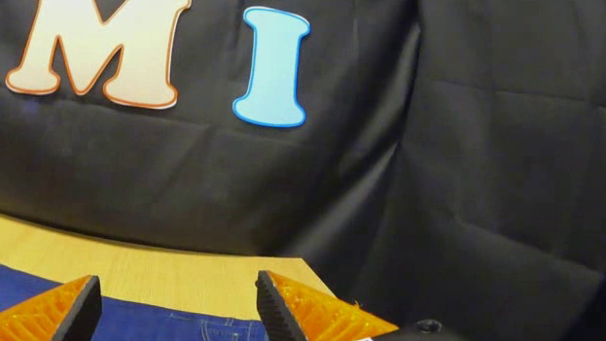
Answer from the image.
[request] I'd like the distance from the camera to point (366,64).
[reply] ~78.8 centimetres.
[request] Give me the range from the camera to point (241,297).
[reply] ~54.9 centimetres.
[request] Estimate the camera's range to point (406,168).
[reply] ~91.6 centimetres.
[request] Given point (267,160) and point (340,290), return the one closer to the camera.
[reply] Point (267,160).
